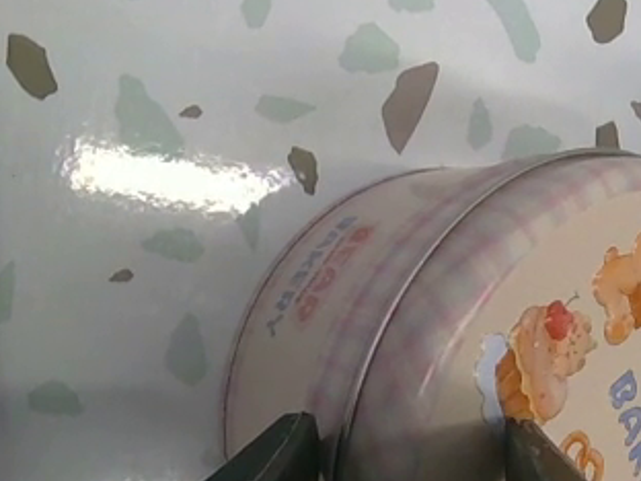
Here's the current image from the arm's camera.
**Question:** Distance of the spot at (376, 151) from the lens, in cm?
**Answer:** Approximately 21.9 centimetres.

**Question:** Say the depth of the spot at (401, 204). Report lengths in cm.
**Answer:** That's 18.1 centimetres.

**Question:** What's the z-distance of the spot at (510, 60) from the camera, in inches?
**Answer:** About 9.3 inches from the camera.

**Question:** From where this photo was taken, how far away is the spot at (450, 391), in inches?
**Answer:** Depth: 5.4 inches.

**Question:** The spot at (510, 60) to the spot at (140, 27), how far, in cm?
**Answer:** Roughly 10.4 centimetres in a straight line.

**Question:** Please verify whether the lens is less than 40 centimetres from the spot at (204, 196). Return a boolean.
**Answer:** True

